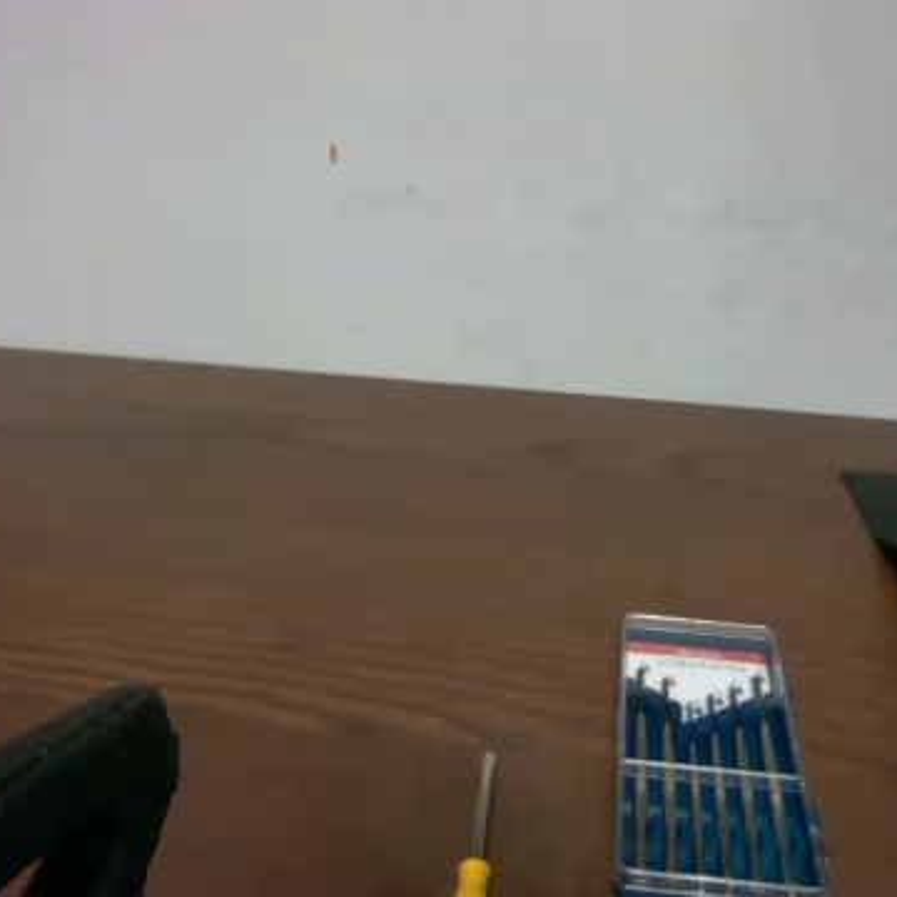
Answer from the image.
Horizontally, the blue screwdriver-set case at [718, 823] is offset from the gripper to the right.
Counting only the direction the gripper points, the blue screwdriver-set case is ahead of the jaw tips by 12.4 centimetres.
In the camera picture, the jaws need to travel toward the blue screwdriver-set case by going down.
